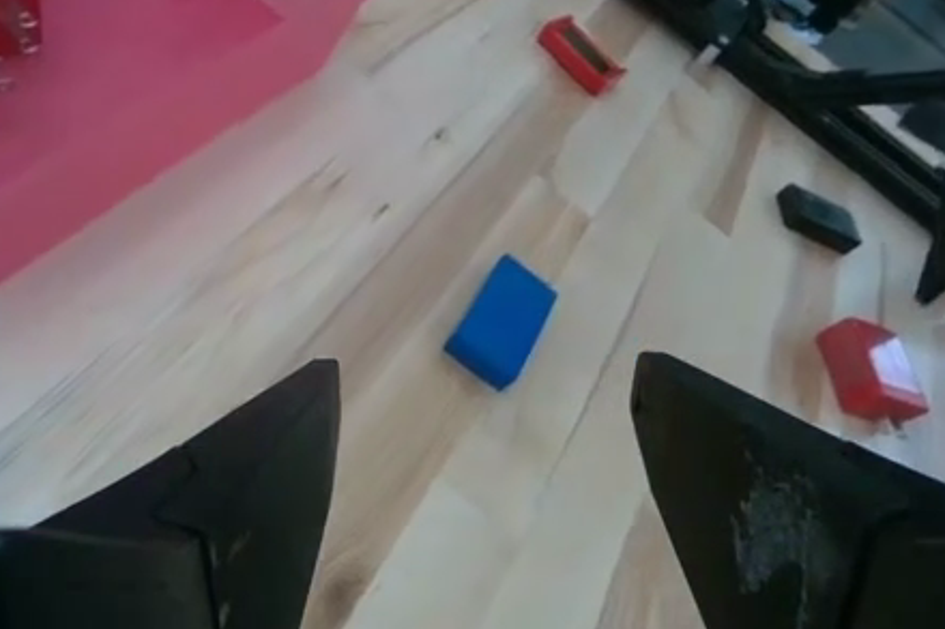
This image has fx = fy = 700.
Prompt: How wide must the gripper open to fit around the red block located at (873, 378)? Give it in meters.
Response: 0.052 meters.

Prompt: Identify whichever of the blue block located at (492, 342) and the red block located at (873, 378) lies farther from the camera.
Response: The red block.

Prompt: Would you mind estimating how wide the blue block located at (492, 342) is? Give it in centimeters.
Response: 3.6 centimeters.

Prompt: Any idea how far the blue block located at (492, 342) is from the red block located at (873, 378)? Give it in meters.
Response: 0.264 meters.

